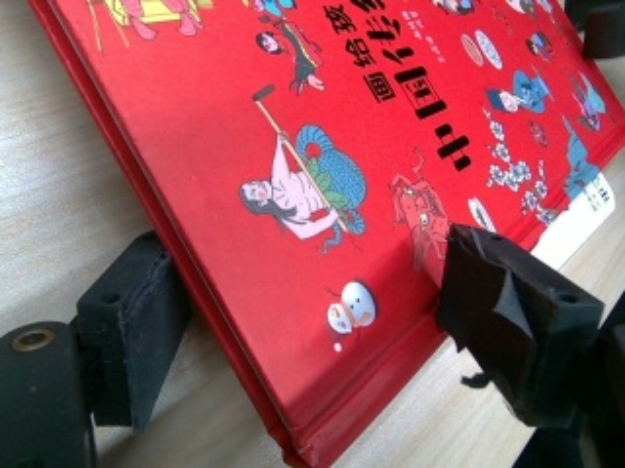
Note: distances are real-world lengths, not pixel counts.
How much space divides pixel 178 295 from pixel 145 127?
0.107 ft

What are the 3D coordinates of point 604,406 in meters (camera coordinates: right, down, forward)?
(0.042, 0.025, 0.064)

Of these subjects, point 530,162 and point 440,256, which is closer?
point 440,256

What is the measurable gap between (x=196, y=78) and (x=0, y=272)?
5.8 centimetres

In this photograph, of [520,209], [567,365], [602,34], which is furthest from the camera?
[602,34]

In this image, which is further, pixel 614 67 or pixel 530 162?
pixel 614 67

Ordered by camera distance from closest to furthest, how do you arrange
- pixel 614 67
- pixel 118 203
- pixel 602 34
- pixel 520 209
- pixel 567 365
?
1. pixel 567 365
2. pixel 118 203
3. pixel 520 209
4. pixel 602 34
5. pixel 614 67

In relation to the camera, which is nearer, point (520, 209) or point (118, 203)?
point (118, 203)

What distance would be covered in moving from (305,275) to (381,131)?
4.8 centimetres

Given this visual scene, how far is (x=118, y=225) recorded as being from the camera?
0.100 metres

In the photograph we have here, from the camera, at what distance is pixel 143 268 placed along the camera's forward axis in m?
0.072

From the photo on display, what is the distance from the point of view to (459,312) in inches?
3.57

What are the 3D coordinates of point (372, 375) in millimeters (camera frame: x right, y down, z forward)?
(12, 29, 89)

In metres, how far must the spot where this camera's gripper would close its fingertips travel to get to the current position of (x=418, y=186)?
0.032

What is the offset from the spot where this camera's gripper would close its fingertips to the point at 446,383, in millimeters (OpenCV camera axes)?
(39, 40, 21)

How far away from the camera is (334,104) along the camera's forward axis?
105 millimetres

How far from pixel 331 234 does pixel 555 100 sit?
0.502ft

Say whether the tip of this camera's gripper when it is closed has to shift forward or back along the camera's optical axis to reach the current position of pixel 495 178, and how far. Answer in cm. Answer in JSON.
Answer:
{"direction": "forward", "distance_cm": 2.8}

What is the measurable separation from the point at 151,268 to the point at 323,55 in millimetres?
71

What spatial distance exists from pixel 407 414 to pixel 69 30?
0.408 feet

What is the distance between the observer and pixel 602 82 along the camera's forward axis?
0.237 metres

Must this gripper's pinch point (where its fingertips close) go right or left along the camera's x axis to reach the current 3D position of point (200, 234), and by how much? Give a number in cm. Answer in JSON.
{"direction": "left", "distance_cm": 2.3}

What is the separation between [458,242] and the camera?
3.63 inches

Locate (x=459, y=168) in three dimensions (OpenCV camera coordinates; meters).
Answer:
(0.044, -0.020, 0.130)

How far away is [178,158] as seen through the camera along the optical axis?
7.9 cm

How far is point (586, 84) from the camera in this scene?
0.220 meters

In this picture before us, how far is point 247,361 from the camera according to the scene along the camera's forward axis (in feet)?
0.259
